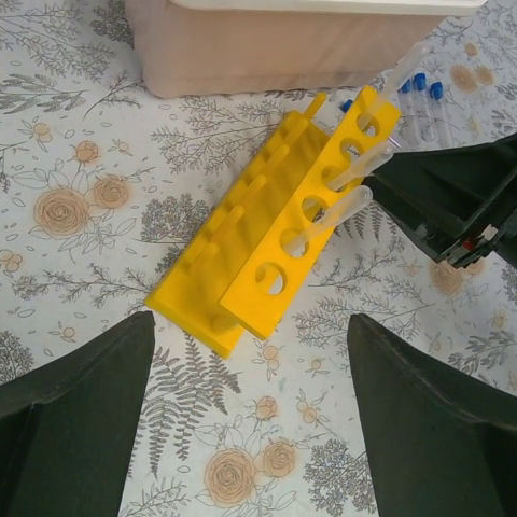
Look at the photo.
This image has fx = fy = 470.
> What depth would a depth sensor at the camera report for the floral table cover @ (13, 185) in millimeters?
348
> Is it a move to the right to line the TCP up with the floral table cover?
no
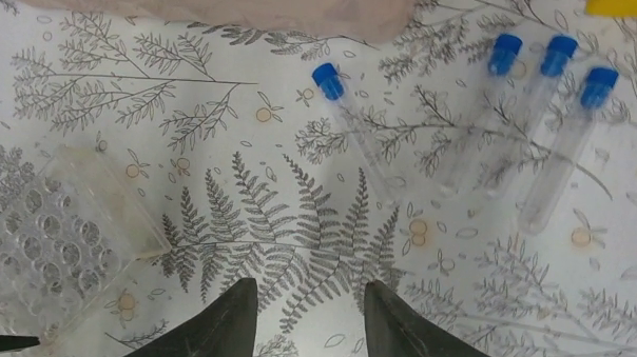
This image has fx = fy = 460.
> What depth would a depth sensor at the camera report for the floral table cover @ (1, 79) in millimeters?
296
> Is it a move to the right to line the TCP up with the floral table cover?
no
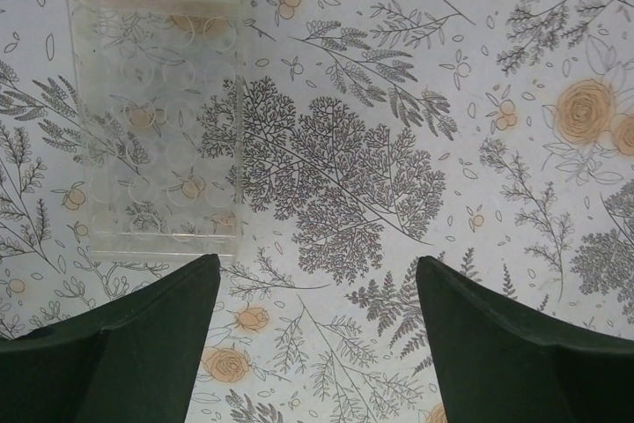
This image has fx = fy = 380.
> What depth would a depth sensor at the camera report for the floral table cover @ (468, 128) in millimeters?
231
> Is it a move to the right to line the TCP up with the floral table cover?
yes
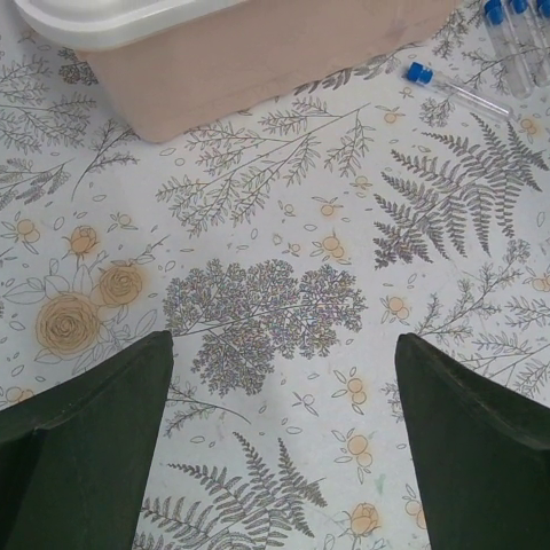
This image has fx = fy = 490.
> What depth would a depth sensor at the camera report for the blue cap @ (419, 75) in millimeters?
365
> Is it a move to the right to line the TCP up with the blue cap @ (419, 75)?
yes
